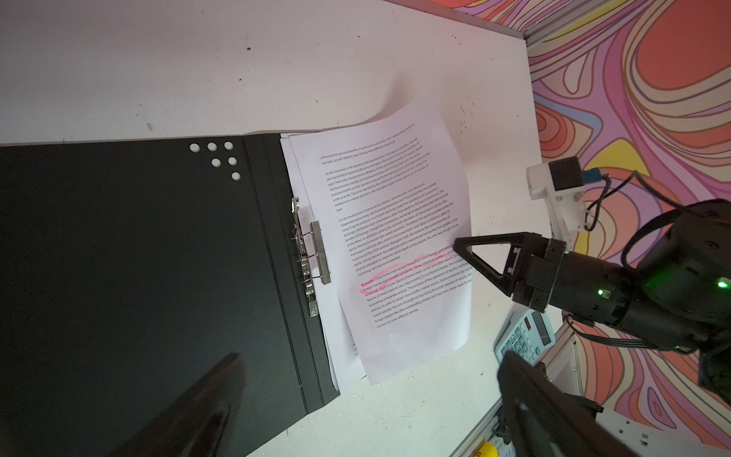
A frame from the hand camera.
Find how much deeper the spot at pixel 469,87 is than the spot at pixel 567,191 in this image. About 23.5 cm
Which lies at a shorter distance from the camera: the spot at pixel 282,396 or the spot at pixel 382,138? The spot at pixel 282,396
